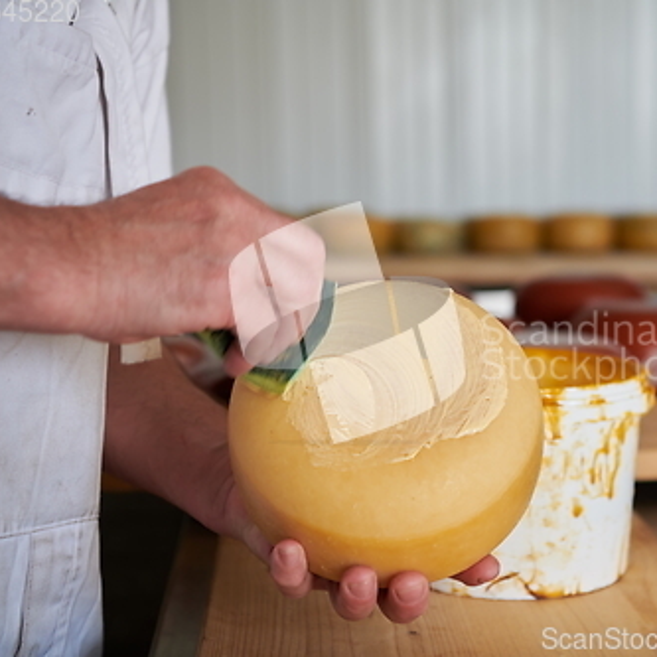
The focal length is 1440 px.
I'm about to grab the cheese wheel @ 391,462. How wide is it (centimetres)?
roughly 15.5 centimetres
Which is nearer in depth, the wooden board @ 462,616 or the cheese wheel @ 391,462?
The cheese wheel is nearer.
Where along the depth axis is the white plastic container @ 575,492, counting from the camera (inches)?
The depth is 35.0 inches.
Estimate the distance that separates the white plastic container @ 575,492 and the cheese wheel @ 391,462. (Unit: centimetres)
Around 21.2 centimetres, point to point.
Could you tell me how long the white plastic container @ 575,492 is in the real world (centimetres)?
Somewhere around 15.6 centimetres.
